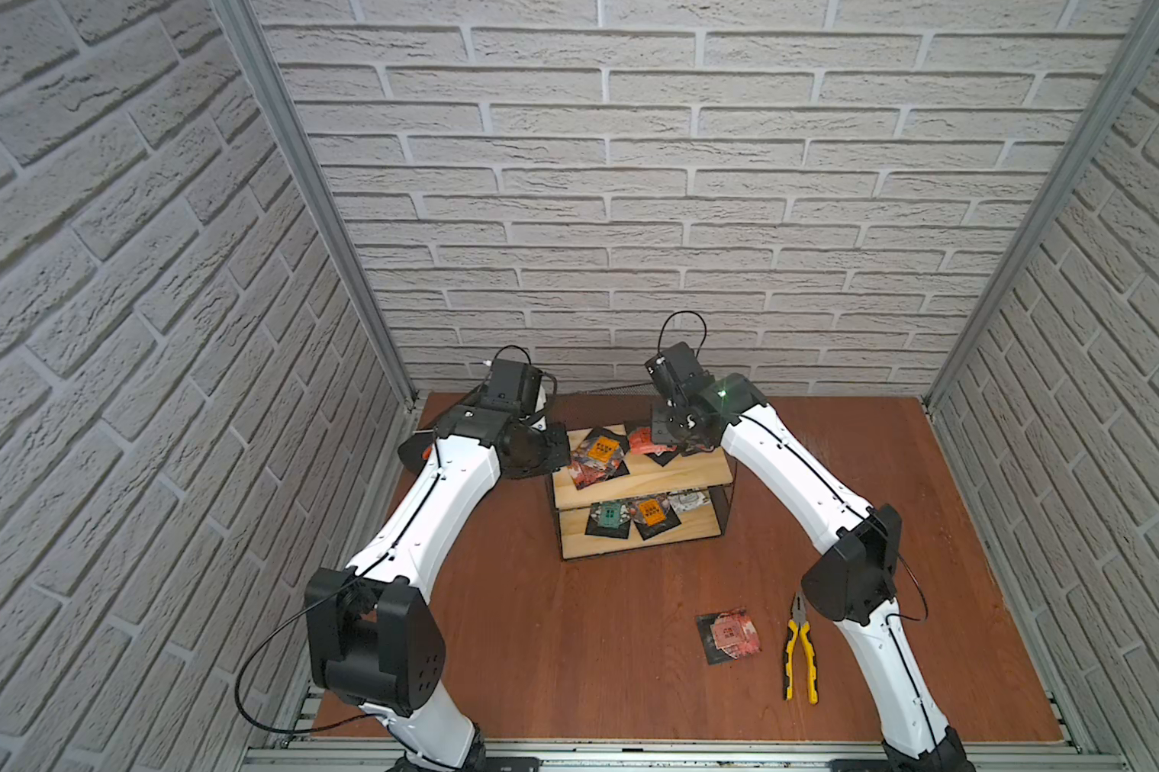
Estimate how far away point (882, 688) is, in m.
0.642
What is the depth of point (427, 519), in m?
0.505
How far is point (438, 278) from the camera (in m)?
1.043
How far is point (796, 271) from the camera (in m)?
1.029
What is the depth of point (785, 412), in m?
1.218
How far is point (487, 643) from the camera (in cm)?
89.4
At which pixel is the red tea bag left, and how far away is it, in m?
(583, 474), 0.883 m
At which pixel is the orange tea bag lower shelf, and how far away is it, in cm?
(652, 517), 100.1 cm
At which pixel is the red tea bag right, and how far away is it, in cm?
(729, 635), 88.4 cm
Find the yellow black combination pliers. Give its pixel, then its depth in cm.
(799, 626), 89.2 cm
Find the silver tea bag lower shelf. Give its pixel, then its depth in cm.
(681, 501), 102.9 cm
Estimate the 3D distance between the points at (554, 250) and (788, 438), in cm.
60.3
